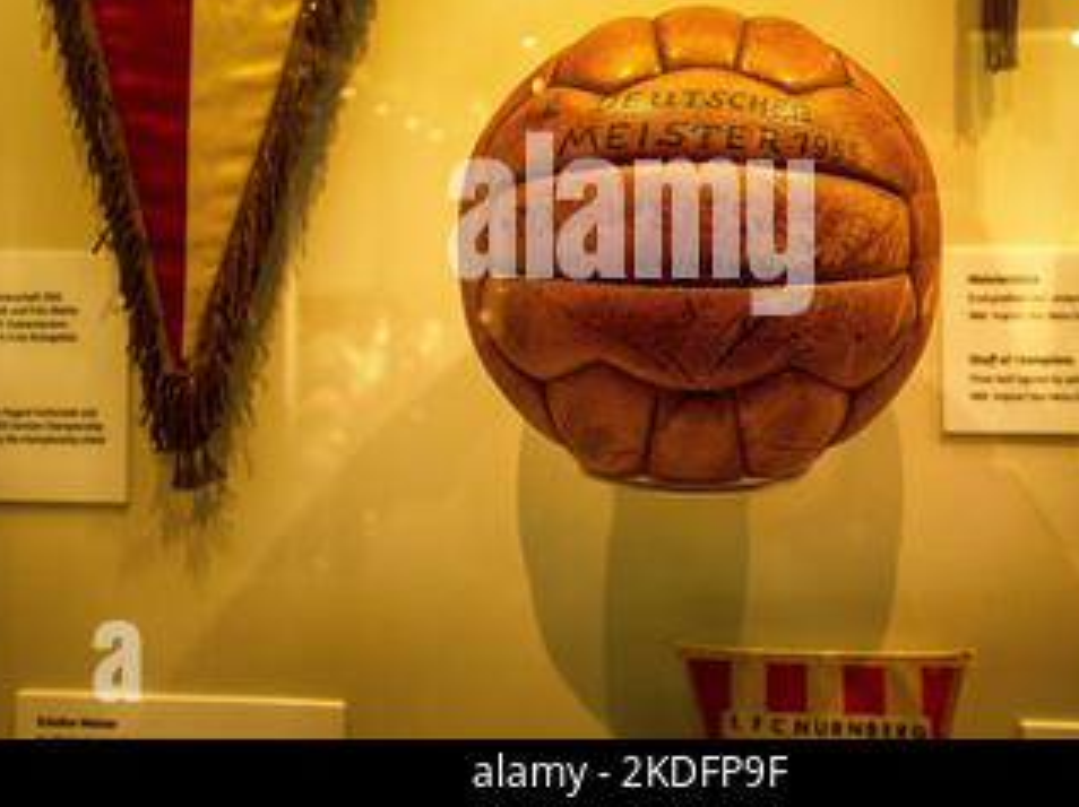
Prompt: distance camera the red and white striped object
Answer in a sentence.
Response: The depth at the red and white striped object is 74.9 centimeters.

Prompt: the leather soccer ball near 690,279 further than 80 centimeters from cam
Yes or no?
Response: No.

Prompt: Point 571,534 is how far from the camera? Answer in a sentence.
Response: Point 571,534 is at a depth of 79.0 centimeters.

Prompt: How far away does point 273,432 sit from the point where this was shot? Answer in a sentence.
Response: The photo places point 273,432 at a depth of 80.5 centimeters.

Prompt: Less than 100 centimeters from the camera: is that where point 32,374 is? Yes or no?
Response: Yes.

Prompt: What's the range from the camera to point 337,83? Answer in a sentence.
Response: The range from the camera to point 337,83 is 80.2 centimeters.

